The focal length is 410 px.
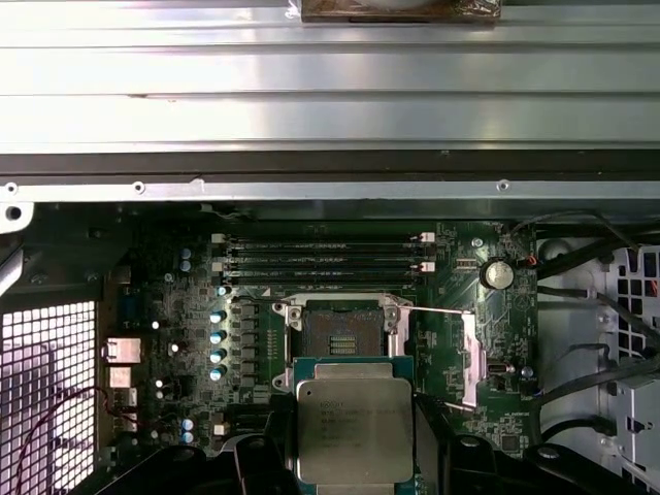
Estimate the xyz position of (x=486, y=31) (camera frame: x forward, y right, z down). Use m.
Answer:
(0.322, 0.125, -0.177)

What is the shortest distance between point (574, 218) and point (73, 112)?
15.56 inches

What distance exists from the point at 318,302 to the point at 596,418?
22.7 centimetres

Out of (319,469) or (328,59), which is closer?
(319,469)

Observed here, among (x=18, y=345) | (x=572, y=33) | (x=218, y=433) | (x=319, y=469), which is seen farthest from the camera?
(x=572, y=33)

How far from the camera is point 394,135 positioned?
32.0 cm

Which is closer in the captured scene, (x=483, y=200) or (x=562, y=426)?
(x=483, y=200)

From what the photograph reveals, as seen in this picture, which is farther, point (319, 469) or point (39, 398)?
point (39, 398)

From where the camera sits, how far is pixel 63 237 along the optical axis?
7.75 inches

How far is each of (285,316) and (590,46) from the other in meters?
0.319

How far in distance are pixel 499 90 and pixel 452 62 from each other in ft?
0.143

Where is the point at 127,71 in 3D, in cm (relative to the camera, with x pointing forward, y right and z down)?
(32.4, -16.3, -14.6)

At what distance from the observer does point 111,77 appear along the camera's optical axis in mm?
324

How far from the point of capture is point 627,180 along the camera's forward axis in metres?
0.152

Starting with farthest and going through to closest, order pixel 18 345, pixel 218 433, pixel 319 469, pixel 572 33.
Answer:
pixel 572 33, pixel 218 433, pixel 18 345, pixel 319 469

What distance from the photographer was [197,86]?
322 millimetres

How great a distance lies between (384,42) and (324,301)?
209mm

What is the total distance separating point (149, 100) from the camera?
12.71 inches

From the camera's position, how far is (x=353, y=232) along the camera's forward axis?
30.0 centimetres

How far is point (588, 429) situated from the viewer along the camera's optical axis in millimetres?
303

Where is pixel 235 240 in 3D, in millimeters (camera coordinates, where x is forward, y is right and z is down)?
(299, -69, -9)

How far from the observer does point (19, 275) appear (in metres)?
0.175

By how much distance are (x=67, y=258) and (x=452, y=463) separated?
204mm
